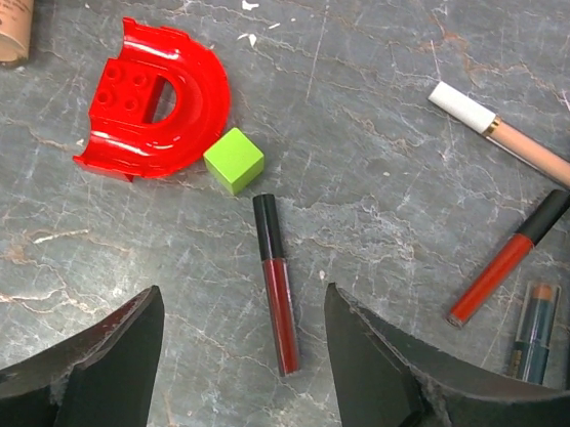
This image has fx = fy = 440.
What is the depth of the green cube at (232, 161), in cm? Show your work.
Real size ≈ 2.7 cm
Opposite edges: (216, 177), (252, 144)
Apparent size = √((252 − 216)² + (177 − 144)²) = 49 px
Depth = focal length × real size ÷ apparent size = 440 × 2.7 ÷ 49 = 24.2 cm
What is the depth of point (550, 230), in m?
0.265
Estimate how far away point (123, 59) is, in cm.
27.2
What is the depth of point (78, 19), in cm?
28.8
